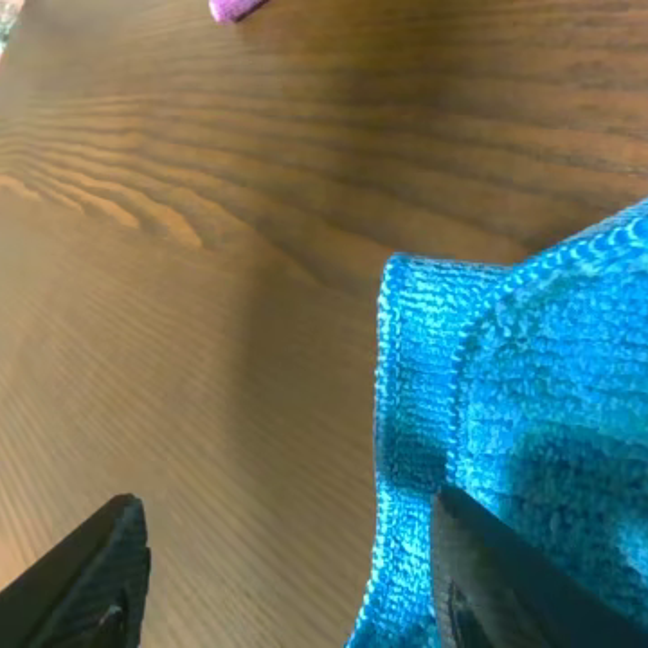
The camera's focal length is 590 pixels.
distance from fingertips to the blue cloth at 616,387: 64 mm
